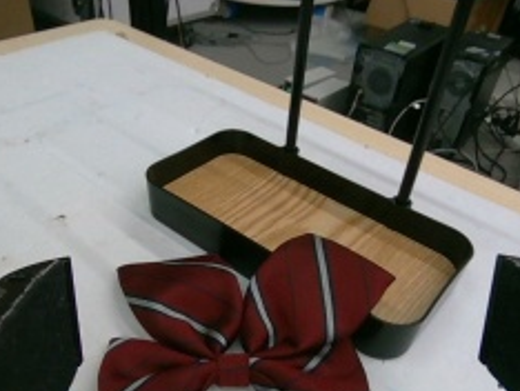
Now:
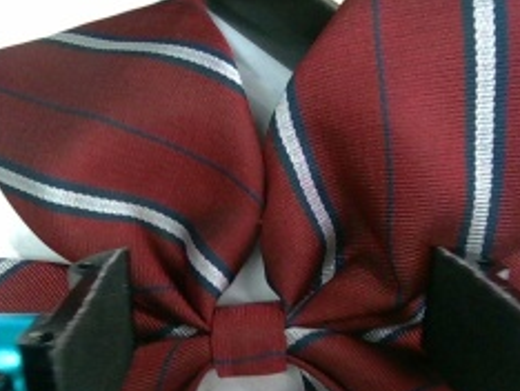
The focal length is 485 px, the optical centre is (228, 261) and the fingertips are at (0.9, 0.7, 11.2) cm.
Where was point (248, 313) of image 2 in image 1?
[234, 354]
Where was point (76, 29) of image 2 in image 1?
[168, 260]
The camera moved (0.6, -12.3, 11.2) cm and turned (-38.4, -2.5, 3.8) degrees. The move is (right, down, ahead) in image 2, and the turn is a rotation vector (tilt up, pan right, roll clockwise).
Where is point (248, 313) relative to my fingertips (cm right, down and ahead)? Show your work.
In image 1: (234, 354)
Lens distortion: small
Corrected for the turn = (234, 354) rotated by (38.4, 2.5, -3.8) degrees = (253, 7)
Shift in y = 7 - 313 = -306 px
Pixels from centre = 7 - 261 = -254 px
Depth = (focal length * move down - pixels from centre * move ahead) / shift = (485 * (-12.3) - (-254) * 11.2) / (-306) = (-5965.5 - (-2844.8)) / (-306) = -3120.7 / (-306) = 10.2 cm
Right of the camera = (x - centre x) * depth / focal length = (248 - 228) * 10.2 / 485 = 0.4 cm
Down from the camera = (y - centre y) * depth / focal length = (313 - 261) * 10.2 / 485 = 1.1 cm
Offset = (right, down, depth) - fingertips = (0.4, 1.1, 10.2) - (0.9, 0.7, 11.2) = (-0.5, 0.4, -1.0) cm
Would the fingertips close on that exact spot? yes
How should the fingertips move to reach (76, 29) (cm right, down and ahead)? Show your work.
In image 1: (168, 260)
Lens distortion: small
Corrected for the turn = (168, 260) rotated by (38.4, 2.5, -3.8) degrees = (164, -119)
Shift in y = -119 - 29 = -148 px
Pixels from centre = -119 - 261 = -380 px
Depth = (focal length * move down - pixels from centre * move ahead) / shift = (485 * (-12.3) - (-380) * 11.2) / (-148) = (-5965.5 - (-4256)) / (-148) = -1709.5 / (-148) = 11.6 cm
Right of the camera = (x - centre x) * depth / focal length = (76 - 228) * 11.6 / 485 = -3.6 cm
Down from the camera = (y - centre y) * depth / focal length = (29 - 261) * 11.6 / 485 = -5.5 cm
Offset = (right, down, depth) - fingertips = (-3.6, -5.5, 11.6) - (0.9, 0.7, 11.2) = (-4.5, -6.2, 0.4) cm
Would the fingertips close on that exact spot? no
